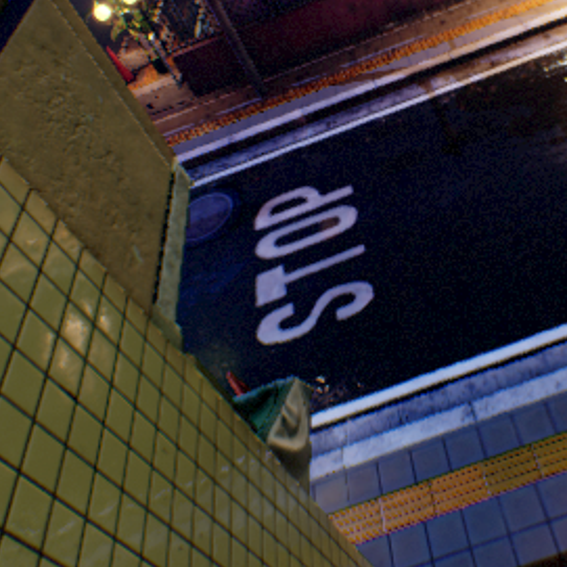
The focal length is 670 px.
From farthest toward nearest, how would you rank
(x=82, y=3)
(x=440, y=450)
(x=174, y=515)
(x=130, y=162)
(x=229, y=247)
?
(x=82, y=3) → (x=229, y=247) → (x=440, y=450) → (x=130, y=162) → (x=174, y=515)

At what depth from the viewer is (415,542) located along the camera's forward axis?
634 centimetres

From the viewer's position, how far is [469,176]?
9.08m

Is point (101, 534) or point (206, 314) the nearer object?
point (101, 534)

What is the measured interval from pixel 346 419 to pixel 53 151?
571 centimetres

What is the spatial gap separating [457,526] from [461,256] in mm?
3238

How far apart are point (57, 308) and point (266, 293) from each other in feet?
23.7

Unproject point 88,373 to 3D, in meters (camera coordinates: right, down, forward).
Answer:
(-0.56, 0.24, 2.25)

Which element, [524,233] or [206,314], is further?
[206,314]

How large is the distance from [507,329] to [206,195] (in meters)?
5.92

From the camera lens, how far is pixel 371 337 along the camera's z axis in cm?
816

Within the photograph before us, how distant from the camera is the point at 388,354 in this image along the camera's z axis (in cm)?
791

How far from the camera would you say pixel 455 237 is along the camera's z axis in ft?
27.9

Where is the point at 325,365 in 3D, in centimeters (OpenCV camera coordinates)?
(54, 89, 823)

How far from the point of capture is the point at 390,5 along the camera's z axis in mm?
11945

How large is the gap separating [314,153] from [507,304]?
182 inches

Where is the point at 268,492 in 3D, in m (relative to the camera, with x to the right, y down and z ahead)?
(-0.03, 0.88, 3.27)

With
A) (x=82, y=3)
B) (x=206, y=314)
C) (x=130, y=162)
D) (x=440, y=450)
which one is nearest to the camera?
(x=130, y=162)

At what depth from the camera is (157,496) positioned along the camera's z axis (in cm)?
242

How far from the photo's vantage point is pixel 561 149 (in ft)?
28.3

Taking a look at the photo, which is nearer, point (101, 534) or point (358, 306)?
point (101, 534)

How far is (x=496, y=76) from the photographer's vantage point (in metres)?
10.2

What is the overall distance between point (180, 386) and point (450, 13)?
1097 cm
